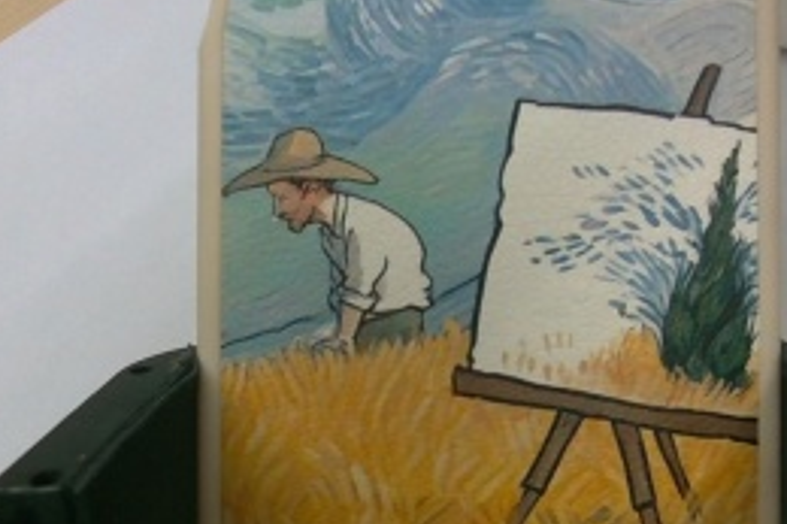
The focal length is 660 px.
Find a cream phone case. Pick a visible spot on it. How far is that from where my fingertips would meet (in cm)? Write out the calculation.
Where the fingertips would meet: pixel (482, 377), depth ≈ 11.4 cm
Cream phone case: pixel (491, 159), depth ≈ 8.1 cm
Ahead = object depth − fingertip depth = 8.1 − 11.4 = -3.3 cm
Right of the fingertips ≈ -0.2 cm
Down from the fingertips ≈ -2.9 cm
Total distance = √(ahead² + right² + down²) = √((-3.3)² + (-0.2)² + (-2.9)²) = 4.4 cm
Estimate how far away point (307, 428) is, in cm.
8.0
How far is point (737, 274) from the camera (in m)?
0.081
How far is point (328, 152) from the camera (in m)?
0.081
